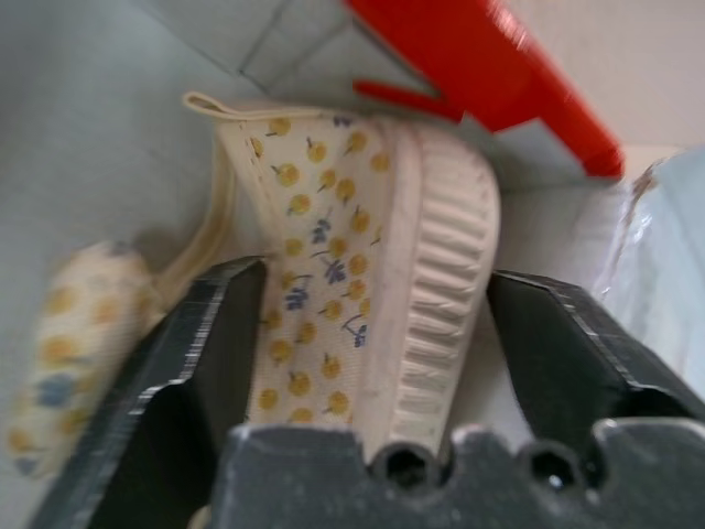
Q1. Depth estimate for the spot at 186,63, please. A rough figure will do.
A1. about 5 inches

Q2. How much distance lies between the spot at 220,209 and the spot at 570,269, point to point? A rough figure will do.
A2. about 4 inches

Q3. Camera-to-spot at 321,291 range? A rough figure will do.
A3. about 4 inches

